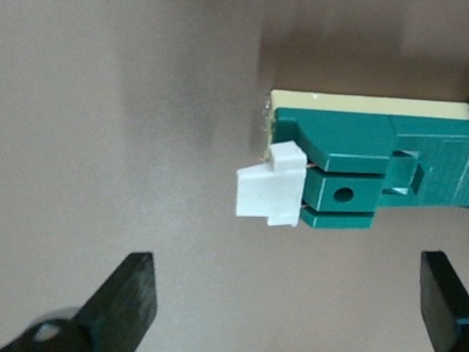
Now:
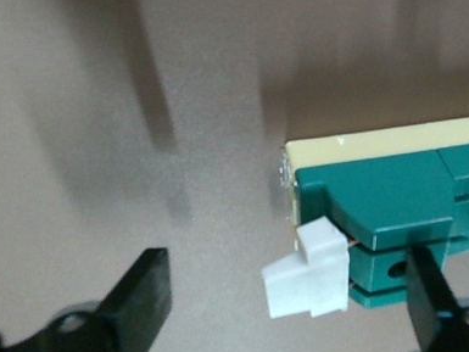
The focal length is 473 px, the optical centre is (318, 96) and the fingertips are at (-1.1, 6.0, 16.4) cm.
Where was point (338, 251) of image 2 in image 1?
[298, 165]
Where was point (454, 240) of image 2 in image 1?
[391, 192]
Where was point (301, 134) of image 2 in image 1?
[285, 86]
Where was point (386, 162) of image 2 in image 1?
[347, 115]
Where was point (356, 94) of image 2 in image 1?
[333, 61]
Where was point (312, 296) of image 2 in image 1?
[271, 203]
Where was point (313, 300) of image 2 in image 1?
[272, 207]
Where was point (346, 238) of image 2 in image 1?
[306, 158]
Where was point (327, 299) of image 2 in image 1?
[282, 209]
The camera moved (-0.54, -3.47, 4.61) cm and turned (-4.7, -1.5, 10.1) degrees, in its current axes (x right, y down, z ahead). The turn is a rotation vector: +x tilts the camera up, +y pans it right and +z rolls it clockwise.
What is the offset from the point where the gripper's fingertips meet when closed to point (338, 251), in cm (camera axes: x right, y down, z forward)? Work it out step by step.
Match in image 1: (298, 165)
Lens distortion: small
Without the rotation = (298, 165) rotated by (4.7, 1.5, -10.1) degrees = (319, 127)
Parallax in y = 127 − 251 = -124 px
Pixels from centre = 127 − 96 = 31 px
Depth = (focal length × move down − pixels from centre × move ahead) ÷ parallax = (473 × (-3.47) − 31 × 4.61) ÷ (-124) = (-1641.31 − 142.91) ÷ (-124) = -1784.22 ÷ (-124) = 14.4 cm
Right of the camera = (x − centre x) × depth ÷ focal length = (338 − 318) × 14.4 ÷ 473 = 0.6 cm
Down from the camera = (y − centre y) × depth ÷ focal length = (251 − 96) × 14.4 ÷ 473 = 4.7 cm
From the fingertips = (right, down, depth) − fingertips = (0.6, 4.7, 14.4) − (-1.1, 6.0, 16.4) = (1.7, -1.3, -2.0) cm
If I closed now, would that point be between the fingertips? maybe
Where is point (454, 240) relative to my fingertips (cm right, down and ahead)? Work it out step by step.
Match in image 1: (391, 192)
Lens distortion: small
Without the rotation = (391, 192) rotated by (4.7, 1.5, -10.1) degrees = (415, 138)
Parallax in y = 138 − 240 = -102 px
Pixels from centre = 138 − 96 = 42 px
Depth = (focal length × move down − pixels from centre × move ahead) ÷ parallax = (473 × (-3.47) − 42 × 4.61) ÷ (-102) = (-1641.31 − 193.62) ÷ (-102) = -1834.93 ÷ (-102) = 18.0 cm
Right of the camera = (x − centre x) × depth ÷ focal length = (454 − 318) × 18.0 ÷ 473 = 5.2 cm
Down from the camera = (y − centre y) × depth ÷ focal length = (240 − 96) × 18.0 ÷ 473 = 5.5 cm
From the fingertips = (right, down, depth) − fingertips = (5.2, 5.5, 18.0) − (-1.1, 6.0, 16.4) = (6.3, -0.5, 1.6) cm
If I closed now, would that point be between the fingertips? no
